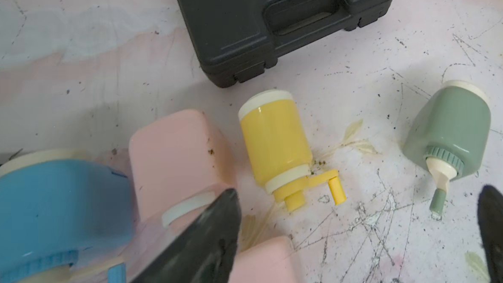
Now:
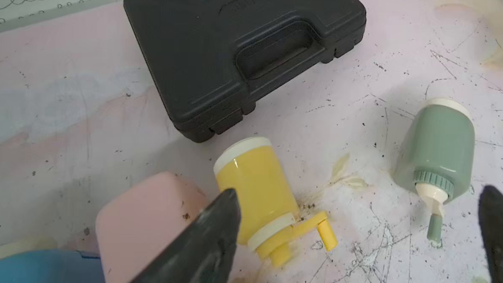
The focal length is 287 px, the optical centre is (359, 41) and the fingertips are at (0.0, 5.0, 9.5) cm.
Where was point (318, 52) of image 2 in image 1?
[343, 18]
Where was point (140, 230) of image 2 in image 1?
[170, 158]
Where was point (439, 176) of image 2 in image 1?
[452, 154]
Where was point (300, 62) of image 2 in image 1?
[325, 25]
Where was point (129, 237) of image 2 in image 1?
[159, 162]
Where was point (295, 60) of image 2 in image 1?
[320, 23]
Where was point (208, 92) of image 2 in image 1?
[236, 41]
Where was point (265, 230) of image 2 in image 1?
[282, 176]
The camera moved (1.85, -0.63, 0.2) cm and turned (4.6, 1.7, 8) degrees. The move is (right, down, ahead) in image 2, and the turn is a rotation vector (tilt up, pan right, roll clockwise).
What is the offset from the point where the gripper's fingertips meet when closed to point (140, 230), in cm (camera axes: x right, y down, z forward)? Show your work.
In image 1: (170, 158)
Lens distortion: small
With the camera's turn undone = (170, 158) rotated by (-4.6, -1.7, -8) degrees = (170, 216)
Parallax in x = 170 − 140 = 30 px
Pixels from centre = 170 − 359 = -189 px
Depth = (focal length × move right − pixels from centre × move ahead) / parallax = (287 × 1.85 − (-189) × 0.2) / 30 = (530.95 − (-37.8)) / 30 = 568.75 / 30 = 19.0 cm
Right of the camera ≈ -14.5 cm
Down from the camera ≈ 11.8 cm
From the fingertips = (right, down, depth) − fingertips = (-14.5, 11.8, 19.0) − (0.0, 5.0, 9.5) = (-14.5, 6.8, 9.5) cm
Between the fingers? no
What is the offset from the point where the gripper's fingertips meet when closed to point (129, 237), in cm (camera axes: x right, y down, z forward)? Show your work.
In image 1: (159, 162)
Lens distortion: small
With the camera's turn undone = (159, 162) rotated by (-4.6, -1.7, -8) degrees = (159, 223)
Parallax in x = 159 − 129 = 30 px
Pixels from centre = 159 − 359 = -200 px
Depth = (focal length × move right − pixels from centre × move ahead) / parallax = (287 × 1.85 − (-200) × 0.2) / 30 = (530.95 − (-40)) / 30 = 570.95 / 30 = 19.0 cm
Right of the camera ≈ -15.3 cm
Down from the camera ≈ 12.2 cm
From the fingertips = (right, down, depth) − fingertips = (-15.3, 12.2, 19.0) − (0.0, 5.0, 9.5) = (-15.3, 7.2, 9.5) cm
Between the fingers? no
